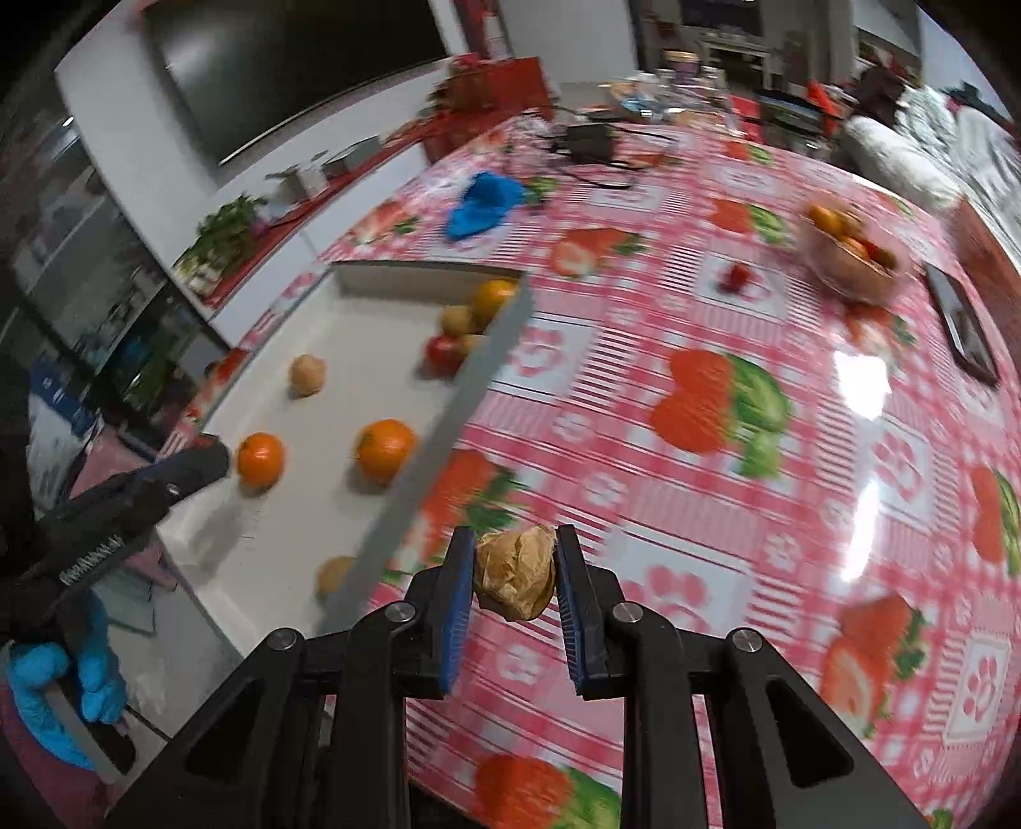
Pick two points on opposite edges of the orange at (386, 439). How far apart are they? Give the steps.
Actual size: about 3.4 cm
Endpoints: (364, 473), (400, 421)
Size in the image = sqrt((400 - 364)^2 + (473 - 421)^2) = 63 px
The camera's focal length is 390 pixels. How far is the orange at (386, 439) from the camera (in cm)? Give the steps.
Depth = focal length * actual size / size in the image = 390 * 3.4 / 63 = 21.0 cm
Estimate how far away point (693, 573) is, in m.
0.159
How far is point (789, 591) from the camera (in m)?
0.141
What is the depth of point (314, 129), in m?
1.344
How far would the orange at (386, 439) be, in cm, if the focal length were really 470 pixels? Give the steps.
Depth = focal length * actual size / size in the image = 470 * 3.4 / 63 = 25.4 cm
